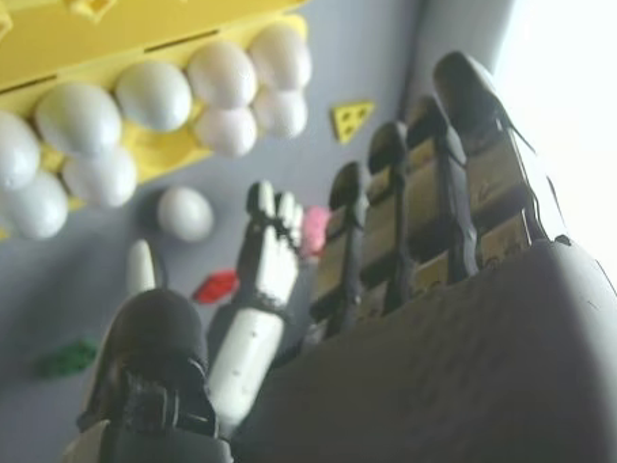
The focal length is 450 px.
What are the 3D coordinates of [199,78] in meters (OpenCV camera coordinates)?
(-0.066, -0.094, 0.282)

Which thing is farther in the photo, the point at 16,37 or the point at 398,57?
the point at 398,57

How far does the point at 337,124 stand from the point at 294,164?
0.062 metres

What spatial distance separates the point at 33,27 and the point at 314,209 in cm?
35.4

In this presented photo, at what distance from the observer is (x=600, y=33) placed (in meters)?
0.318

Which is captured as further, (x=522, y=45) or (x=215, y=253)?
(x=215, y=253)

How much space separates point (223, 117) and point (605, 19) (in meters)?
0.284

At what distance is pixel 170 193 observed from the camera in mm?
377

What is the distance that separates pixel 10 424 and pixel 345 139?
46.0 centimetres

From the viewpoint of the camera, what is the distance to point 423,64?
463 mm

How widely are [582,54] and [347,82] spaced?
0.203 metres

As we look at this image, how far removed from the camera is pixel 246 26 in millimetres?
290

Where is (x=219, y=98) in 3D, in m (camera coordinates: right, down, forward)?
(-0.055, -0.083, 0.287)

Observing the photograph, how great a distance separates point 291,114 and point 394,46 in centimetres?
17.6

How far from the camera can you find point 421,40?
448 mm

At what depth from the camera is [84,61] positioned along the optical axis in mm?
244

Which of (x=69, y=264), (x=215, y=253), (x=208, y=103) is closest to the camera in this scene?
(x=208, y=103)

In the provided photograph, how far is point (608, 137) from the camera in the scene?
370 mm

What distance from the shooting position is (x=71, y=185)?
0.923 ft

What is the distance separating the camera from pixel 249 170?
43.3cm

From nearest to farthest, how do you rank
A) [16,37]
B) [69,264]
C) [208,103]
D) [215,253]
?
[16,37]
[208,103]
[69,264]
[215,253]

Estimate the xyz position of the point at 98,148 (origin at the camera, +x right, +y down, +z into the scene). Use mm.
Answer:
(-113, -45, 254)
